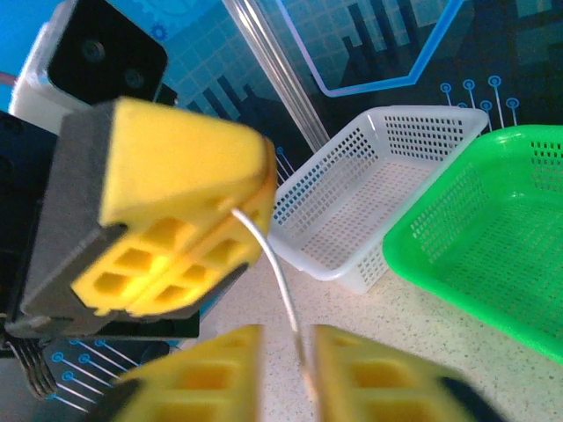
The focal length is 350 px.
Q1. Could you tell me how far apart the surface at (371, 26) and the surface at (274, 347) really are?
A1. 53.6cm

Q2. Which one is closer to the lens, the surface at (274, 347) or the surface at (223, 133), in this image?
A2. The surface at (223, 133)

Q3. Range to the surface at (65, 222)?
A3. 7.9cm

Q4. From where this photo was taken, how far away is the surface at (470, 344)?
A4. 38.2cm

